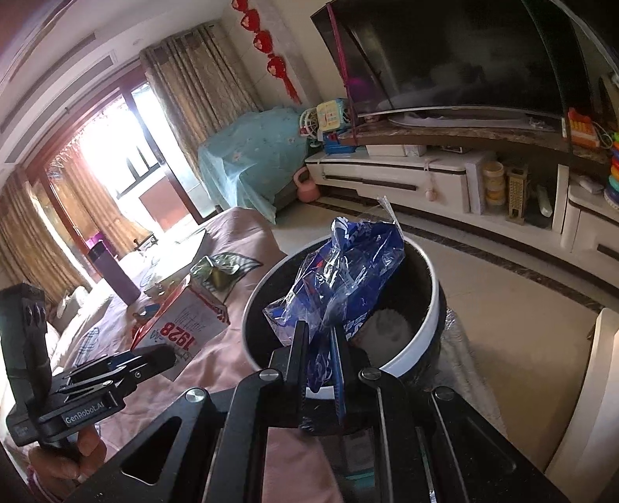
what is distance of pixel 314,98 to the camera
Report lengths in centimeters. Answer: 157.2 cm
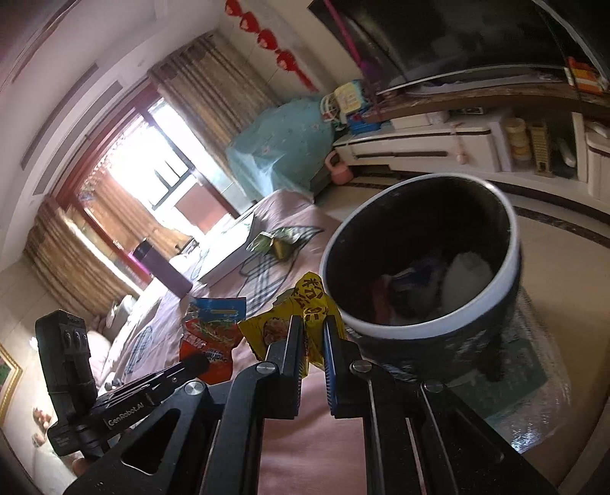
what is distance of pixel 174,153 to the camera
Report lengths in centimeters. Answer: 205.8 cm
